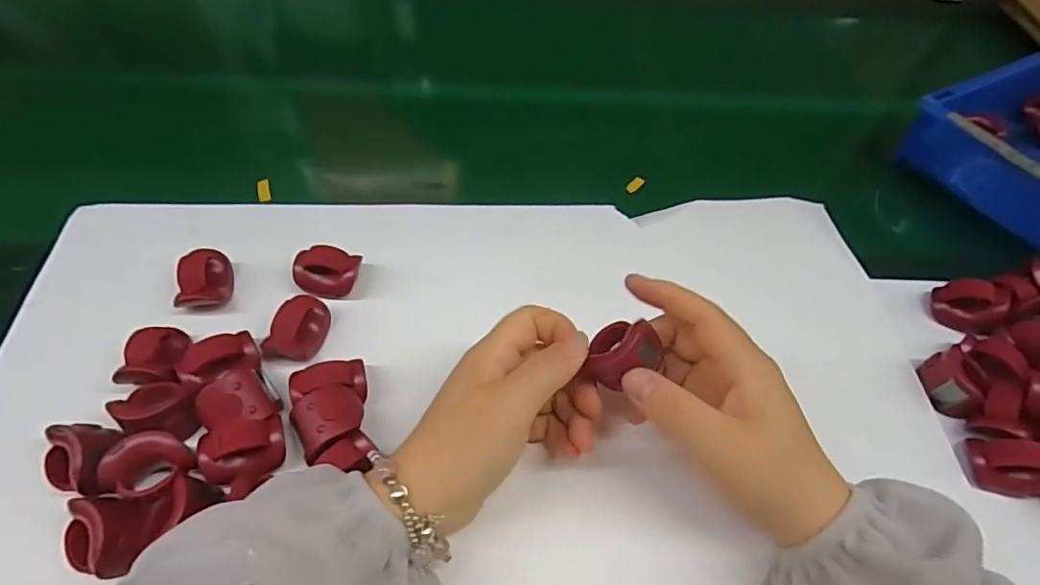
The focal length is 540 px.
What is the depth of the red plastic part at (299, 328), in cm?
32.4
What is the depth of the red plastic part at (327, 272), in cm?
34.8
